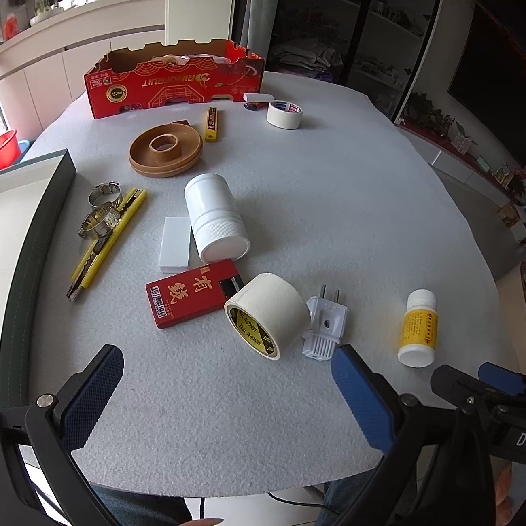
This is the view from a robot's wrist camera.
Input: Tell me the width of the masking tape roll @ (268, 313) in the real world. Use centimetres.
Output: Just about 4.4 cm.
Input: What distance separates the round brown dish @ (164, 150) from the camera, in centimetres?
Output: Somewhere near 23.4 cm.
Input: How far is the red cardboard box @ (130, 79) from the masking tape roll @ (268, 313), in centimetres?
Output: I'd say 39.2 cm.
